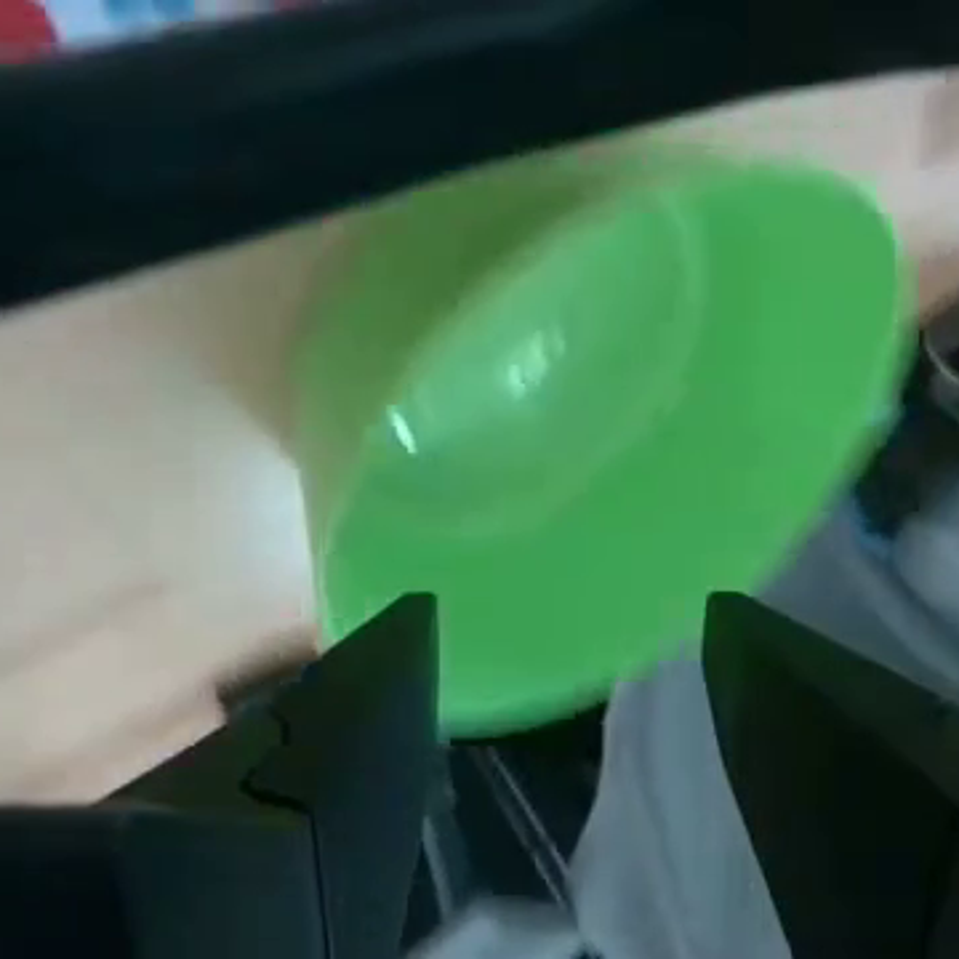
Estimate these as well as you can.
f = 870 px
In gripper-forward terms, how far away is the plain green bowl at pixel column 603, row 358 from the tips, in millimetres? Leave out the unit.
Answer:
100
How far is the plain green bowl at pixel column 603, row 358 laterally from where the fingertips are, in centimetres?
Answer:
1.4 to the right
